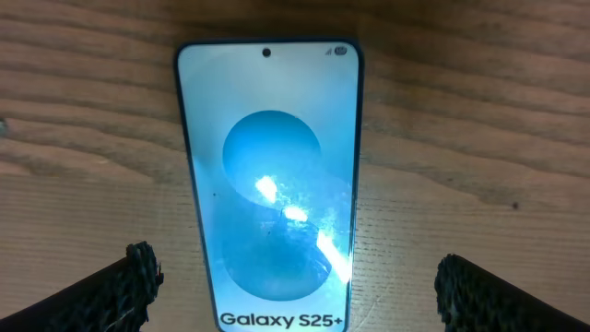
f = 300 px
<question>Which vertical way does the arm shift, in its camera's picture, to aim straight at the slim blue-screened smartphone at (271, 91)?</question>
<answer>To point right at the slim blue-screened smartphone, the image-frame shift for the gripper is up.</answer>
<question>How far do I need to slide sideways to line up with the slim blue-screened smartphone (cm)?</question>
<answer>Measured sideways from the fingers, the position of the slim blue-screened smartphone is 1 cm to the left.</answer>
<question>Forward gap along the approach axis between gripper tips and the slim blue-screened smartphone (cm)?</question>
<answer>Only counting the approach direction, the slim blue-screened smartphone is forward of the fingertip plane by 5 cm.</answer>
